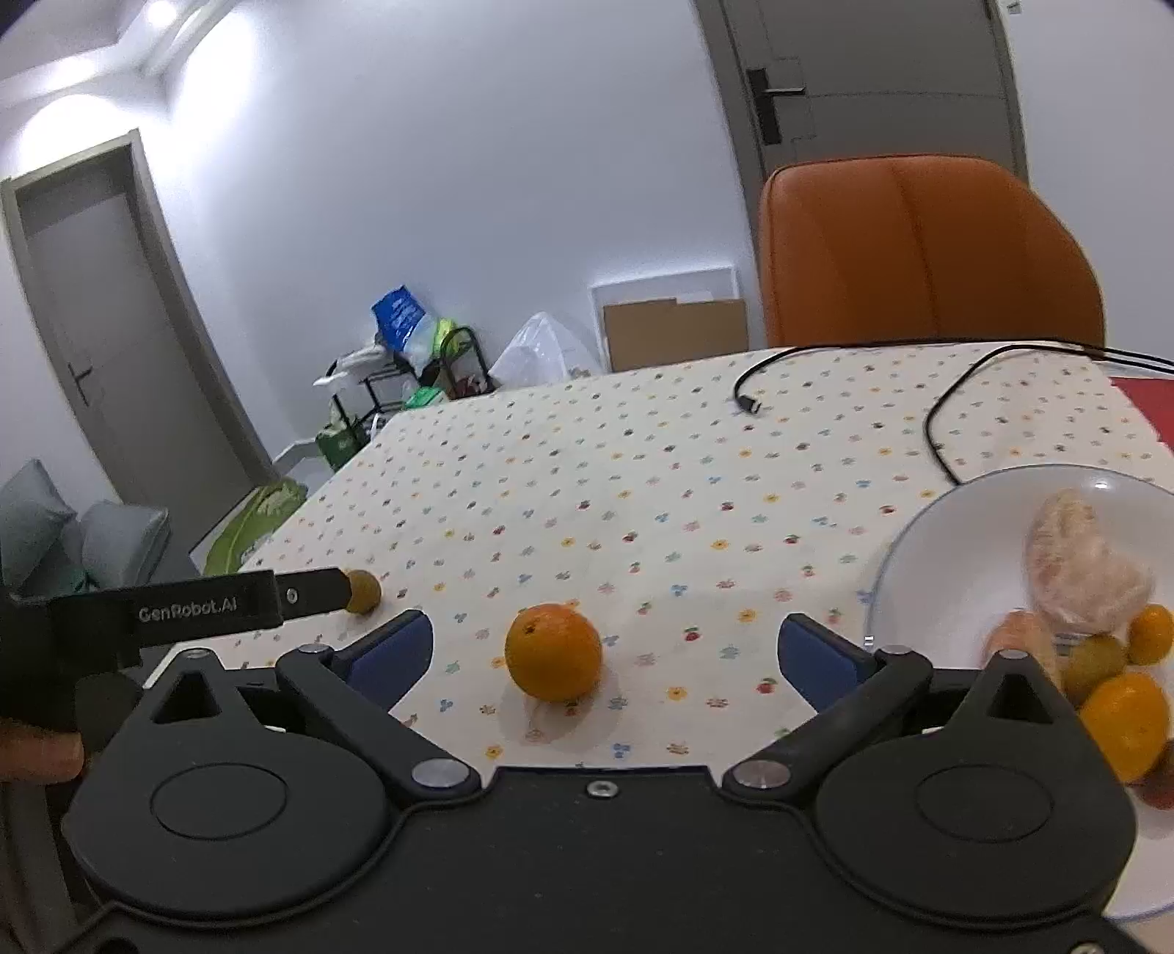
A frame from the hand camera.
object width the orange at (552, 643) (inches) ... 1.6
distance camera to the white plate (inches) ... 7.5
